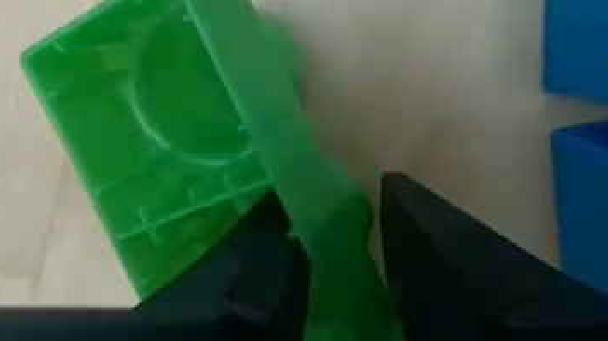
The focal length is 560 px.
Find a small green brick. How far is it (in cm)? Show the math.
Position in the image: (156, 129)
Edge pixels: (126, 270), (336, 163)
Span in the image = √((336 - 126)² + (270 - 163)²) = 236 px
Real span ≈ 3.7 cm
Depth = focal length · real span / span in the image = 560 · 3.7 / 236 = 8.8 cm
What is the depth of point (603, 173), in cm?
8.2
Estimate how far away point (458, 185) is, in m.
0.105
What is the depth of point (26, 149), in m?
0.109
